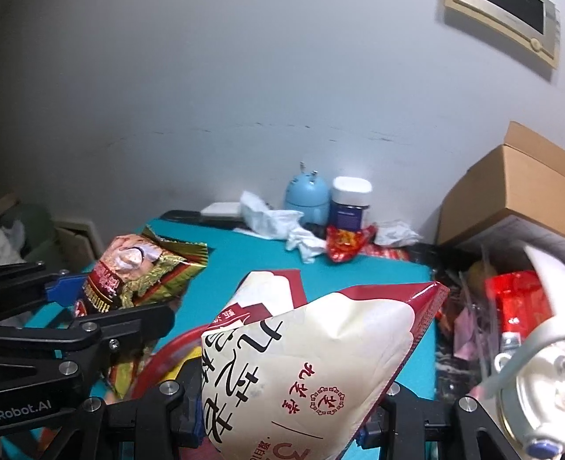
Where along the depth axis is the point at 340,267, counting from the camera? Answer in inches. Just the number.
16.1
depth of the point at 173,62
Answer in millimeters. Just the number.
467
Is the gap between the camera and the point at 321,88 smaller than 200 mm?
Nope.
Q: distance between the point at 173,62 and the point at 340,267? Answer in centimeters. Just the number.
53.3
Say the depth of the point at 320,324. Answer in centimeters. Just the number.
5.8
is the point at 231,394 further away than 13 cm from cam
Nope.
